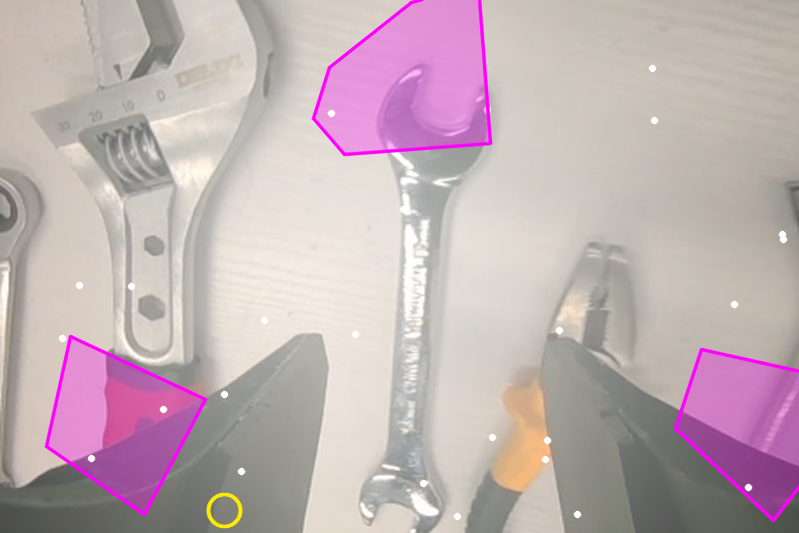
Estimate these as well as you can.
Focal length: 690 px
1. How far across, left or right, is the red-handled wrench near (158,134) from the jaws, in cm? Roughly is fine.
7 centimeters left
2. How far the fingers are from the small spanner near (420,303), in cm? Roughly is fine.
~6 centimeters
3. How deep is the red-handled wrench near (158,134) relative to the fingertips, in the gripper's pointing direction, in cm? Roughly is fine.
~6 centimeters
